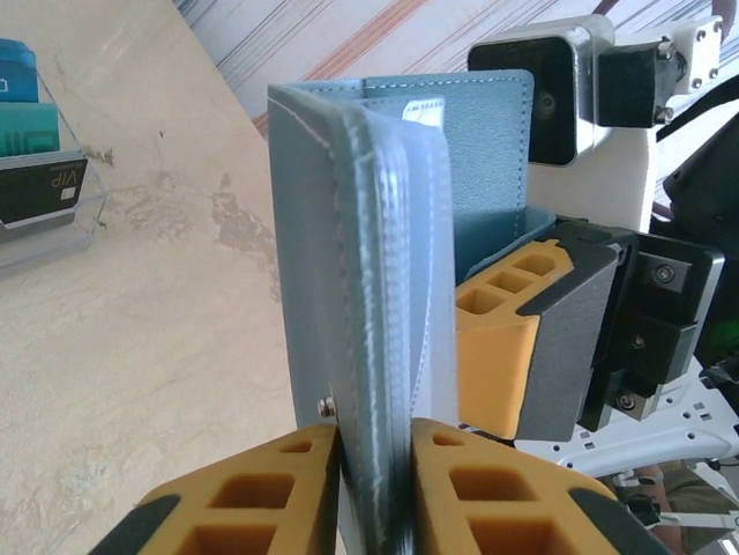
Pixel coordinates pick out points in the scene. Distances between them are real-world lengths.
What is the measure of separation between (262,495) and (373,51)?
0.710 meters

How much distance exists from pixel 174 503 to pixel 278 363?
15.99 inches

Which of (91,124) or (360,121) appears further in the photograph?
(91,124)

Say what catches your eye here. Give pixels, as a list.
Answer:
- clear stand [73,237]

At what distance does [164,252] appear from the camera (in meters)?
0.401

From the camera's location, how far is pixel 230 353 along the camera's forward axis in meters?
0.409

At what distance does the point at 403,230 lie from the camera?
0.067m

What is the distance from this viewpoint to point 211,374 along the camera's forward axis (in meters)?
0.379

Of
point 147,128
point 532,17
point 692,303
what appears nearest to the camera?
point 692,303

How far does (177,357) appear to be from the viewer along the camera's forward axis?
0.358 meters

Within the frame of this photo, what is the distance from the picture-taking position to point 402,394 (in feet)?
0.236

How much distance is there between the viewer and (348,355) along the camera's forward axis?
2.82 inches

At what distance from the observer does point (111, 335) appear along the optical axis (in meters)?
0.319

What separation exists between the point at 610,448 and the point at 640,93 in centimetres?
40.2

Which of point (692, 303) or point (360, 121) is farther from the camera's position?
point (692, 303)

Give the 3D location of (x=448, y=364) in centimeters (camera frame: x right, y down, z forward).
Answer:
(1.7, 1.9, 9.3)

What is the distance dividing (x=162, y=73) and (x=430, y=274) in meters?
0.581

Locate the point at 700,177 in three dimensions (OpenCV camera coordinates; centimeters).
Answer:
(13.7, -4.0, 18.2)
